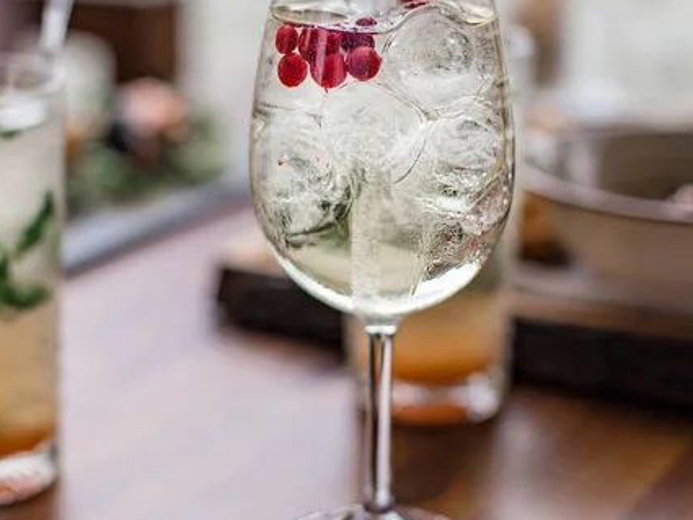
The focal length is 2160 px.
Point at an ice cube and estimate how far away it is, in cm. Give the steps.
Pixel: (294, 175)
Edges: (279, 111), (305, 232)
Size in the image = √((305 - 279)² + (232 - 111)²) = 124 px
Actual size ≈ 3.8 cm
Depth = focal length × actual size / size in the image = 2160 × 3.8 / 124 = 66.2 cm
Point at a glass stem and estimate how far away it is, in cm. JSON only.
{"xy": [379, 426], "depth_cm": 70.7}
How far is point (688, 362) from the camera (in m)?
0.81
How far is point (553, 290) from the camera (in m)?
0.87
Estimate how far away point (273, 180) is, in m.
0.67
